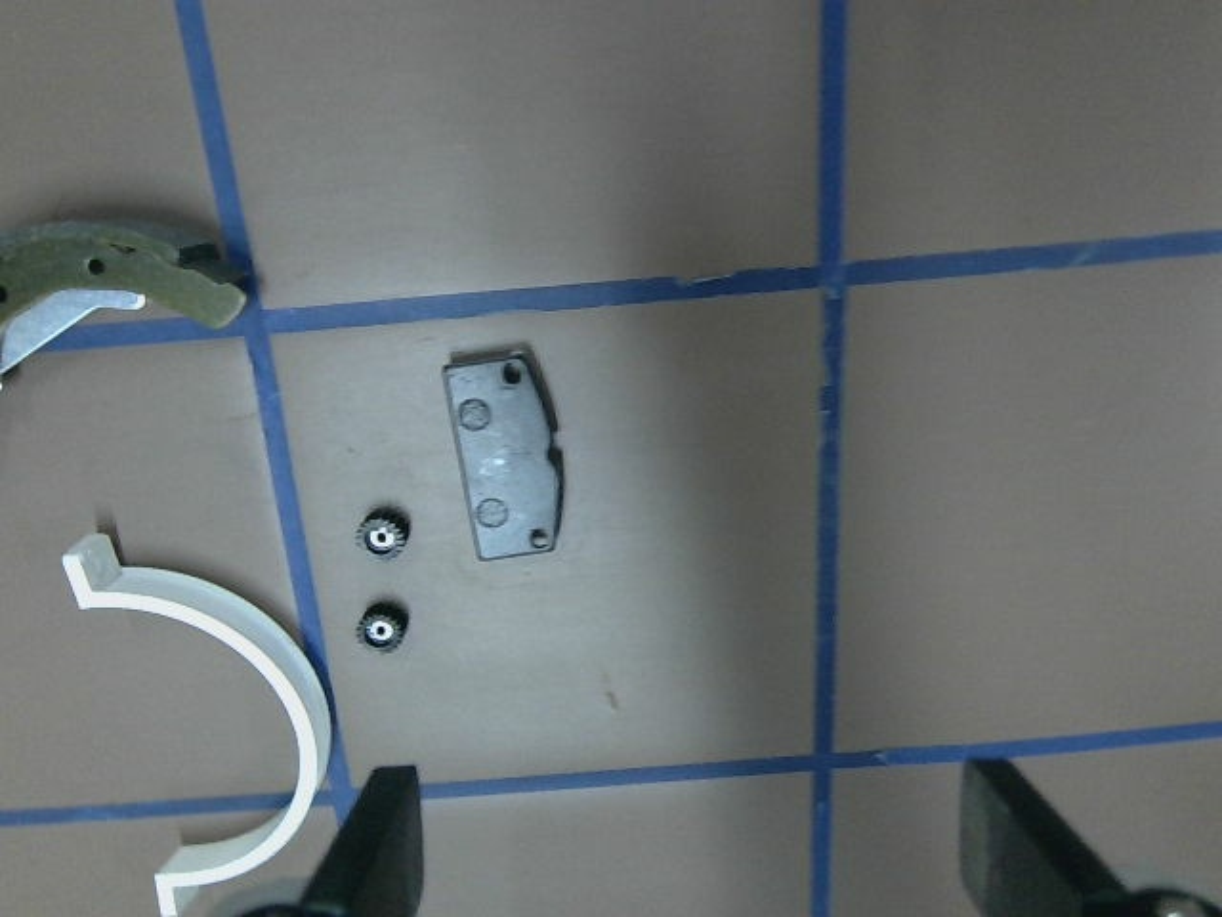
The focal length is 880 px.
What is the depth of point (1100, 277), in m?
0.404
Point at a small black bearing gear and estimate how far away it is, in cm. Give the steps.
Pixel: (384, 625)
Edge pixels: (372, 648), (394, 604)
Size in pixels = √((394 - 372)² + (648 - 604)²) = 49 px
Actual size ≈ 2.5 cm
Depth = focal length · actual size / size in pixels = 880 · 2.5 / 49 = 44.9 cm
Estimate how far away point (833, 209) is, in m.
0.392
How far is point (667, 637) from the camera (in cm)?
45.0
